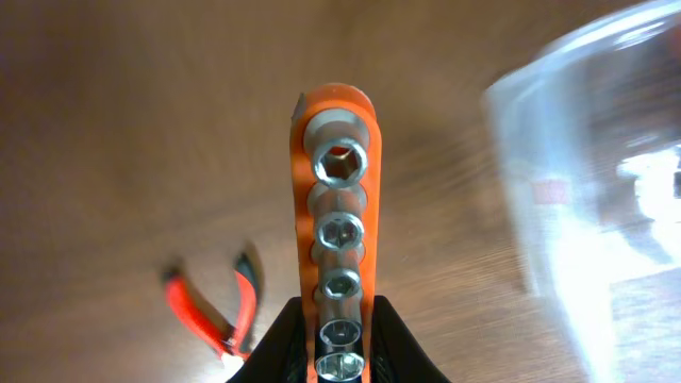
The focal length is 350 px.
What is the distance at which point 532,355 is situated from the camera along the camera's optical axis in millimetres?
261

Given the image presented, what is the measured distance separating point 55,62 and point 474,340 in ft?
1.190

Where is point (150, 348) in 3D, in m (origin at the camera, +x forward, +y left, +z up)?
(0.281, 0.157, -0.128)

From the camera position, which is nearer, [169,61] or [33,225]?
[169,61]

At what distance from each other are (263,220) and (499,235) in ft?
0.553

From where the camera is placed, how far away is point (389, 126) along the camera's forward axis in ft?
0.760

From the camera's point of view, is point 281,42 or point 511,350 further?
point 511,350

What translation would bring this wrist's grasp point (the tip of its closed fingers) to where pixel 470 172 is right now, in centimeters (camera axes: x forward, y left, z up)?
(13.9, -8.9, 4.7)

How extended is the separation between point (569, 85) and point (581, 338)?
7.26 inches

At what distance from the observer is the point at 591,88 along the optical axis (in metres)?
0.218

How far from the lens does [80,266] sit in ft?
0.885

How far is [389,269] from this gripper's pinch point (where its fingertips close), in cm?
16.3

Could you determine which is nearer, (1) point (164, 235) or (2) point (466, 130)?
(2) point (466, 130)

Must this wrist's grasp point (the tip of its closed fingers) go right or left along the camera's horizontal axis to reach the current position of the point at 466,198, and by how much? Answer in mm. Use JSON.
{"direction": "right", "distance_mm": 87}

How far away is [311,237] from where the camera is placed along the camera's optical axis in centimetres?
7.0

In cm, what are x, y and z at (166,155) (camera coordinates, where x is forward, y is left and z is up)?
(24.6, 12.5, 2.6)

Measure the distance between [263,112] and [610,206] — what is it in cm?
24.5

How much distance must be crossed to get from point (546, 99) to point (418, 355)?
8.57 inches

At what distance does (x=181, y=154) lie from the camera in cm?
24.5

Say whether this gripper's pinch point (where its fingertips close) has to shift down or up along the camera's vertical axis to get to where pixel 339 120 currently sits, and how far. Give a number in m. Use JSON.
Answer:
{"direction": "up", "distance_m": 0.046}

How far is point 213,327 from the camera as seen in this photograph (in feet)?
0.894

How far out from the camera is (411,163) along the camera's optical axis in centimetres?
23.6

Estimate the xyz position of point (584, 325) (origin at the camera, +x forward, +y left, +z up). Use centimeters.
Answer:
(25.2, -18.0, -9.8)

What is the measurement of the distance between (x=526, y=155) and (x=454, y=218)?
0.063 meters

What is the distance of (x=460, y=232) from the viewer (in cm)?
24.4
